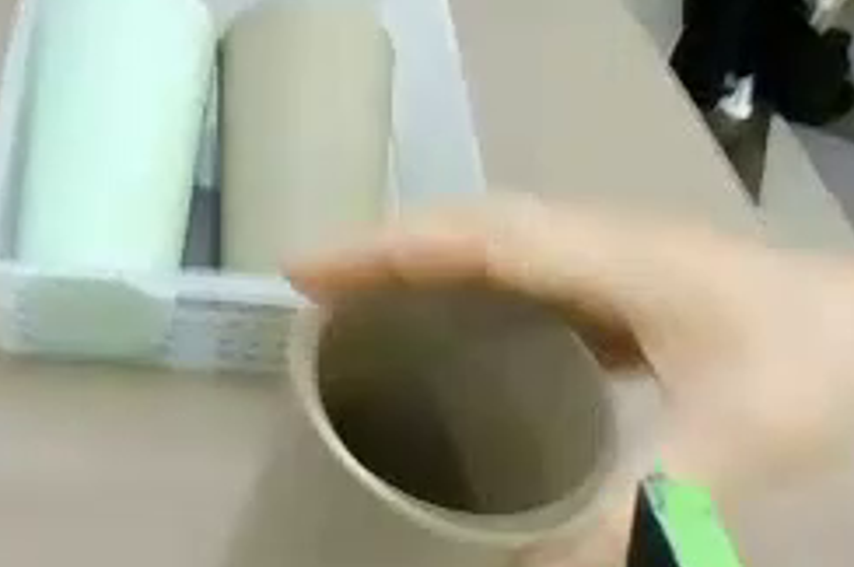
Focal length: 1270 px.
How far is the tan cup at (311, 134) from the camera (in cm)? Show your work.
Physical span ~ 7.4 cm
Edge pixels: (222, 134), (390, 134)
Span in pixels = 390 - 222 = 168 px
Distance from the camera = focal length * physical span / span in pixels = 1270 * 7.4 / 168 = 55.9 cm
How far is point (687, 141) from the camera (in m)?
0.732
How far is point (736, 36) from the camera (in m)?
2.222
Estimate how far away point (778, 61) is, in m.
2.380
